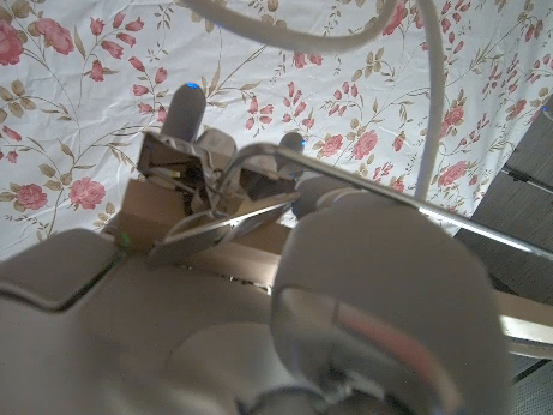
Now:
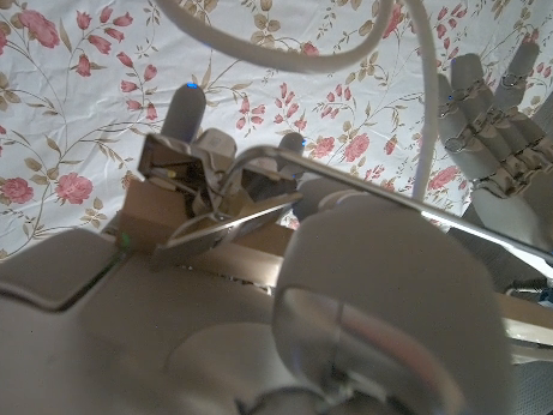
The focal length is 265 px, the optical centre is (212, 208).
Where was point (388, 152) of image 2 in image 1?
[396, 149]
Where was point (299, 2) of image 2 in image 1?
[304, 2]
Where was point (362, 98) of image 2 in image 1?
[369, 95]
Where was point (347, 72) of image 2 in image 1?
[353, 68]
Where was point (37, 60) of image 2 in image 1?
[52, 67]
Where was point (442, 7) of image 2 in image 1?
[445, 2]
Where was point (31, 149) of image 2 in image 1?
[46, 155]
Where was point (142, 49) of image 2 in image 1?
[153, 53]
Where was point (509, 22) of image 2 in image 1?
[512, 14]
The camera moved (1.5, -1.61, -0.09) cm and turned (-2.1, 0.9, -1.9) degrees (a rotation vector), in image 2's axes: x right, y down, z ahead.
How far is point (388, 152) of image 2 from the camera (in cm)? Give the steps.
Same point in image 1: (396, 149)
Lens distortion: small
Corrected for the turn = (396, 149) rotated by (2.1, -0.9, 1.9) degrees = (393, 145)
Disparity in y = 145 - 152 = -7 px, too small to triangulate
Depth by eye ~ 65.9 cm
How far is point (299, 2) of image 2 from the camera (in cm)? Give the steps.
Same point in image 1: (304, 2)
Lens distortion: small, but non-square pixels can throw off triangulation
Depth by eye ~ 40.4 cm
